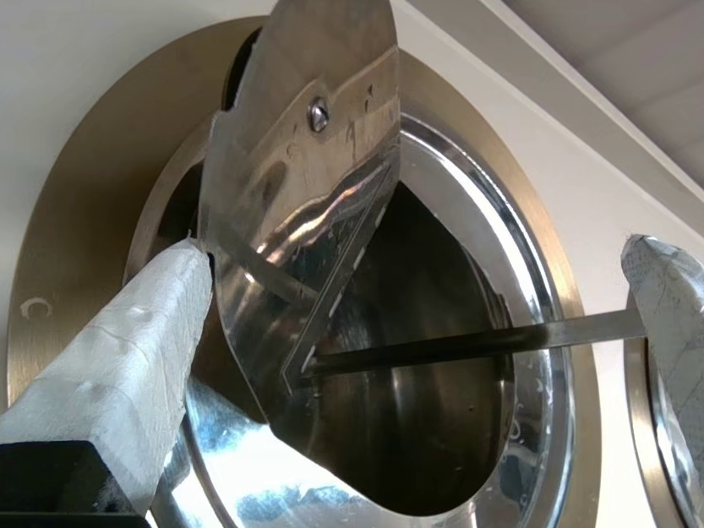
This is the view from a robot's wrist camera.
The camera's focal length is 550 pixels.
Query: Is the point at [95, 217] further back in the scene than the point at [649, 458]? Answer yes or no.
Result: no
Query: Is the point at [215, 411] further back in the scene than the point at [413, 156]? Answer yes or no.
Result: no
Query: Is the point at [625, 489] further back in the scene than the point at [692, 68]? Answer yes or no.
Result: no
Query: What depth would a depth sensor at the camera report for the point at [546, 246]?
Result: 0.322m
